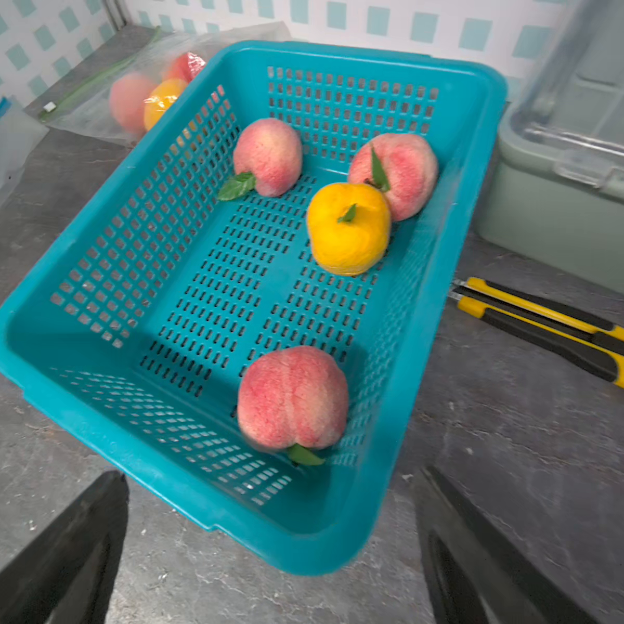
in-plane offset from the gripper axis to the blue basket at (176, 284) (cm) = left 9.6, down 5.6
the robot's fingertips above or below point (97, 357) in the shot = below
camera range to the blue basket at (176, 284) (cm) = 35.7
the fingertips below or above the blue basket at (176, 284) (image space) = below
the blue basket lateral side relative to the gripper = left
